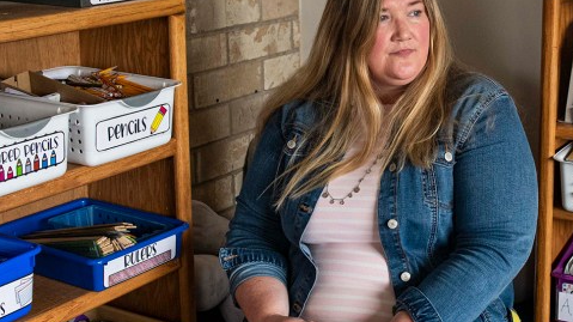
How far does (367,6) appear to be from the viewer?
202 centimetres

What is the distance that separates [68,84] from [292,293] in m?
0.61

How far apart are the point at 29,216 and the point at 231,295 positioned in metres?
0.46

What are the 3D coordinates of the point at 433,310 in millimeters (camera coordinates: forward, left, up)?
(1864, -265, -269)

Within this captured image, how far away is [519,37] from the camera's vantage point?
2.51 meters

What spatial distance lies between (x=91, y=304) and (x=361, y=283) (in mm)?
519

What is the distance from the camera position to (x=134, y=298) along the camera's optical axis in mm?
2434

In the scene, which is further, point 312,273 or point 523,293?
point 523,293

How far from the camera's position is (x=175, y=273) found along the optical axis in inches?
90.3

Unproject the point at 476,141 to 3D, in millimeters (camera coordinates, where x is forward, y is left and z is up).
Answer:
(1981, -365, 37)

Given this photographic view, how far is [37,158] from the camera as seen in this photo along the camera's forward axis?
189 centimetres

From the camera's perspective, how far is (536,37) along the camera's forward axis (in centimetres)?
248

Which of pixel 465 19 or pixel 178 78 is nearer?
pixel 178 78

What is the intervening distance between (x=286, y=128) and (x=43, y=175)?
1.64 ft

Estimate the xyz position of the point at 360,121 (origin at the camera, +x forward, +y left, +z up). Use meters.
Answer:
(2.07, -0.15, 0.08)

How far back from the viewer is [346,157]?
6.76ft

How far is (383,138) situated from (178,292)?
1.96 ft

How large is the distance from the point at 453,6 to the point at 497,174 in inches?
30.5

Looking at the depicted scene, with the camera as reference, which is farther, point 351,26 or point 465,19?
point 465,19

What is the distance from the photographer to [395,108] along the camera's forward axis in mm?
2041

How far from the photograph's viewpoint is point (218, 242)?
103 inches
